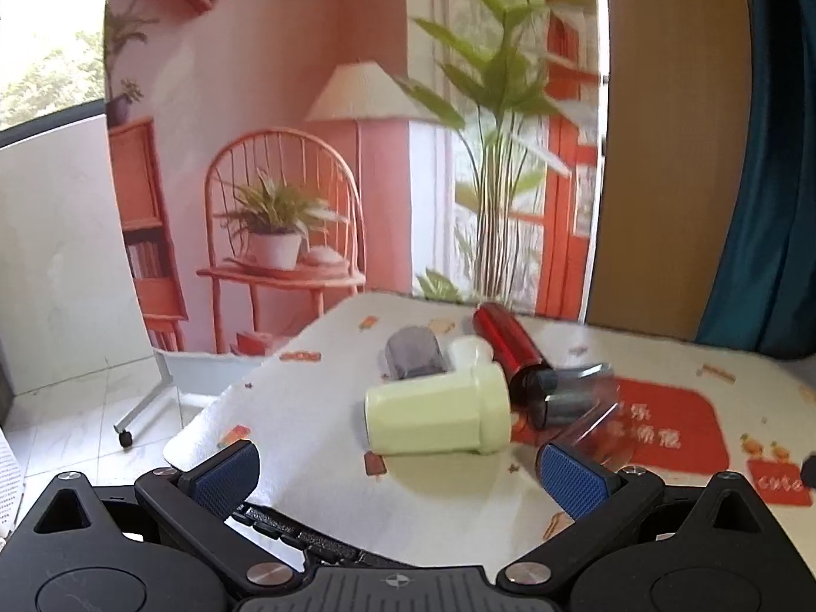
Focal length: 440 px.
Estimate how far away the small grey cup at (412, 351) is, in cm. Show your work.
Actual span ≈ 6.7 cm
Endpoints: (385, 357), (439, 347)
Span in pixels = sqrt((439 - 385)^2 + (357 - 347)^2) = 55 px
Depth = focal length * actual span / span in pixels = 440 * 6.7 / 55 = 53.6 cm
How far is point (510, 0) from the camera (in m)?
0.635
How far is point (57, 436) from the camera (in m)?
1.133
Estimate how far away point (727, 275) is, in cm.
55.9
